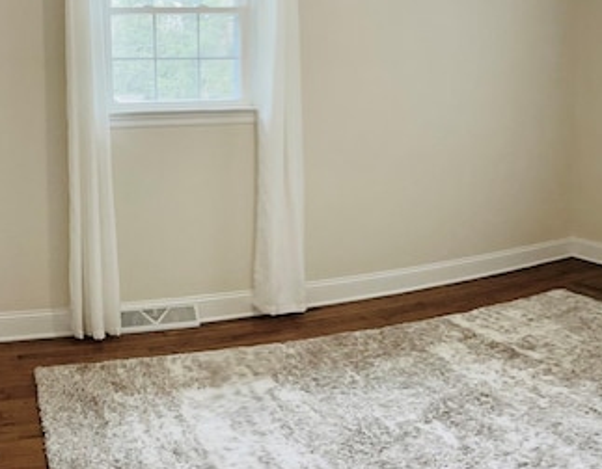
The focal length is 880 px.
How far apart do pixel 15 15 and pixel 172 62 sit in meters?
0.75

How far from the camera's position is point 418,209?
5.19 meters

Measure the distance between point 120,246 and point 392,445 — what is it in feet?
6.66

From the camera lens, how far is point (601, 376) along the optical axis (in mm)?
3674

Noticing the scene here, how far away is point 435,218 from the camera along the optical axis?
207 inches

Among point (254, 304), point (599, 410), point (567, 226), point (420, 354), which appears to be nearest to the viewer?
point (599, 410)

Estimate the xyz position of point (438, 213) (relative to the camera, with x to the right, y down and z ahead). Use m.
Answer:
(0.84, -0.13, 5.28)

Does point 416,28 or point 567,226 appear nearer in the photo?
point 416,28

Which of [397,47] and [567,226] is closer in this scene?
[397,47]

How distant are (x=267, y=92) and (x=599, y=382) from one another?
2175 millimetres

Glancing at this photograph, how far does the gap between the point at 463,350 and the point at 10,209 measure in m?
2.29

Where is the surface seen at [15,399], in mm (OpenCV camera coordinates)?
(-1152, 671, 3705)

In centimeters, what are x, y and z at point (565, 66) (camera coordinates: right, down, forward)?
(177, -113, 572)

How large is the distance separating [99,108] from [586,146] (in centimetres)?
327

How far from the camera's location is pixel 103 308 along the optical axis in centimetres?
443

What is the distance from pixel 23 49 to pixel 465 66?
2476 mm

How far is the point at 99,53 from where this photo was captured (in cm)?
424

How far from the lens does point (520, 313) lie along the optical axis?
4.62 meters

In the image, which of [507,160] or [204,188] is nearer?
[204,188]

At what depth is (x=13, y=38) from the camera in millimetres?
4292

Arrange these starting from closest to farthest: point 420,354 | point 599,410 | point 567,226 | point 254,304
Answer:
point 599,410
point 420,354
point 254,304
point 567,226

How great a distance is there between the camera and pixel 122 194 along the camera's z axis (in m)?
4.52

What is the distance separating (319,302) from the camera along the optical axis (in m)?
4.95
